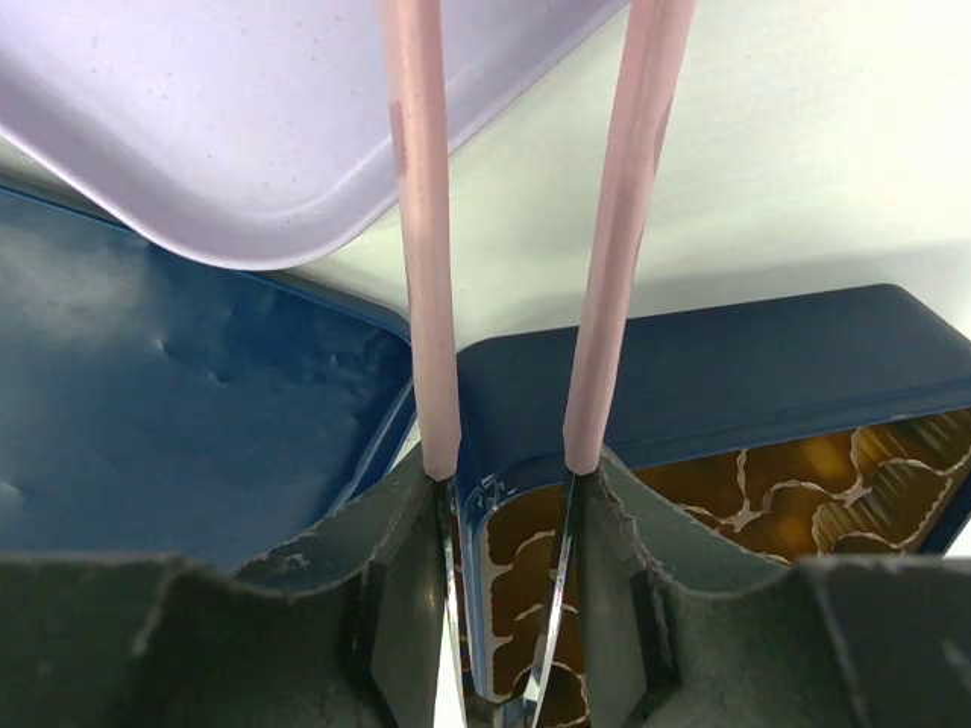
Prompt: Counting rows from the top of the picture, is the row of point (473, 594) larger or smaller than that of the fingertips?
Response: larger

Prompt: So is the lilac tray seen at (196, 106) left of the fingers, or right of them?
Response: left

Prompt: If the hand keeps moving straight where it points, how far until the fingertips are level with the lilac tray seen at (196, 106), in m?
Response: roughly 0.053 m

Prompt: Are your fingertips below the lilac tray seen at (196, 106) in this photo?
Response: yes

